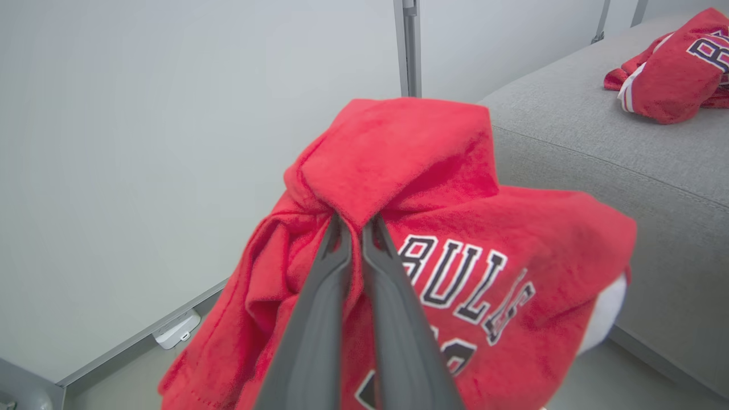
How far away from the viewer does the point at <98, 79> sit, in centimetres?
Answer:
approx. 37.6 cm
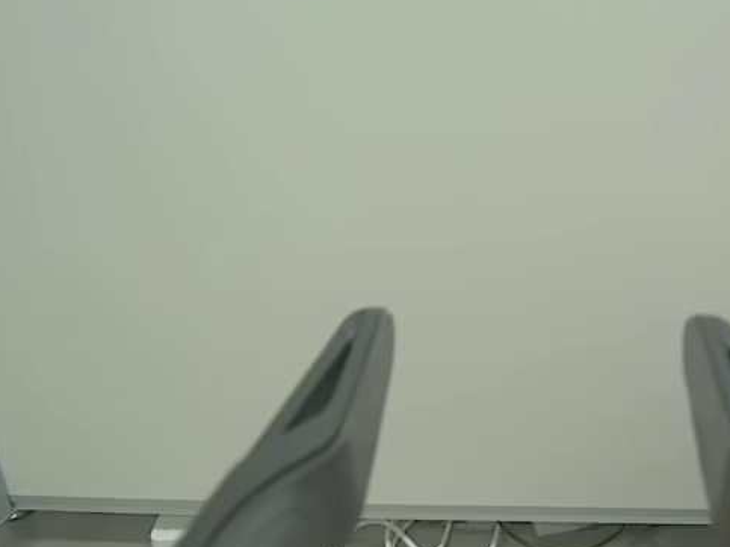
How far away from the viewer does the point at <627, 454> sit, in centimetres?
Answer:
approx. 76.2 cm
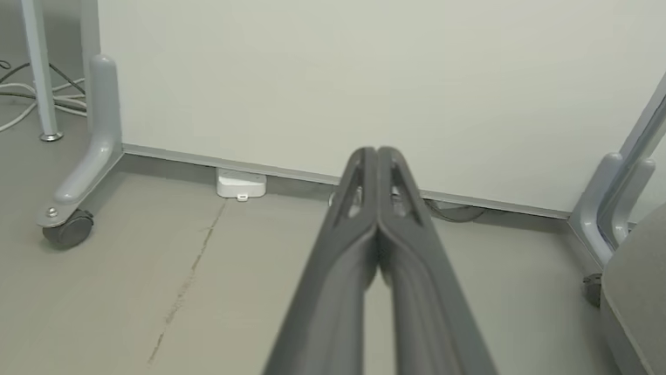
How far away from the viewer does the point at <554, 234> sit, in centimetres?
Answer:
approx. 94.0 cm
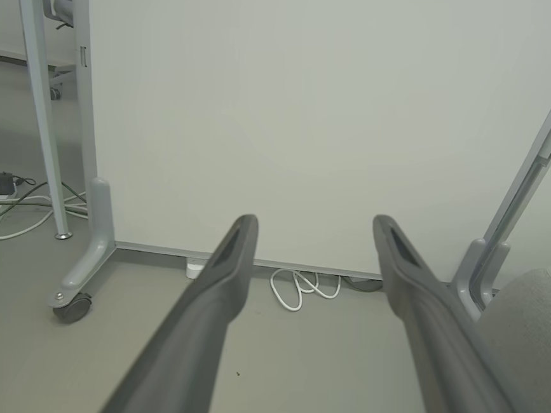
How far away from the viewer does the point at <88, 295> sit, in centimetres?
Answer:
approx. 72.2 cm
